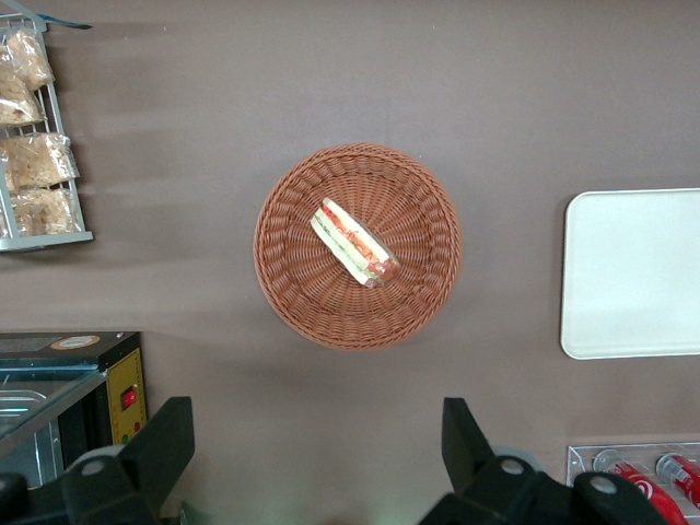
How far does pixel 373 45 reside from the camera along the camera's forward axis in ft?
1.915

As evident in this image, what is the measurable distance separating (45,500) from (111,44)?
652 millimetres

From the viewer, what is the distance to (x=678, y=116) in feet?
1.986

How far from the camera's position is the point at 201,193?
0.611 meters

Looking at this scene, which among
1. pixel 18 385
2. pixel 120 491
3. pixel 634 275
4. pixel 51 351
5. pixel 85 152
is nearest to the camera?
pixel 120 491

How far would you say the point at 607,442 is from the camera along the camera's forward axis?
684mm

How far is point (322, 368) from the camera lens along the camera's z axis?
2.140 feet

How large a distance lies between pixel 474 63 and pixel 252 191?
1.183 ft

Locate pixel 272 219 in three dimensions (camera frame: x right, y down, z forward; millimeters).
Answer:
(-108, -66, 570)

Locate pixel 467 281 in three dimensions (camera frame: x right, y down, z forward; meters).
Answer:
(0.172, 0.020, 0.638)

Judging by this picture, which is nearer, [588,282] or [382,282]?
[382,282]

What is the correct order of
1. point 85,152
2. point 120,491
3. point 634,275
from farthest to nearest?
1. point 634,275
2. point 85,152
3. point 120,491

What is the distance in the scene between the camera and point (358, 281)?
59.2 cm

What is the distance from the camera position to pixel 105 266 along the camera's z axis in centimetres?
62.5

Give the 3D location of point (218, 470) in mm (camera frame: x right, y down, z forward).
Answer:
(-216, 325, 677)

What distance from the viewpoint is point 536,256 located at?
0.634 metres

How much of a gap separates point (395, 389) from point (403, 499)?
0.190m

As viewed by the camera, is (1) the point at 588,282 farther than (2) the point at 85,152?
Yes

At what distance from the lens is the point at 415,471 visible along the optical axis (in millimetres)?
683

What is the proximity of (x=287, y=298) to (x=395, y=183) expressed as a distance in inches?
8.66

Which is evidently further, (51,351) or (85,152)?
(85,152)

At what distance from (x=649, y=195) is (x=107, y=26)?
0.798 m

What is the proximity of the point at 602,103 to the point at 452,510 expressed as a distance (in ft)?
2.221
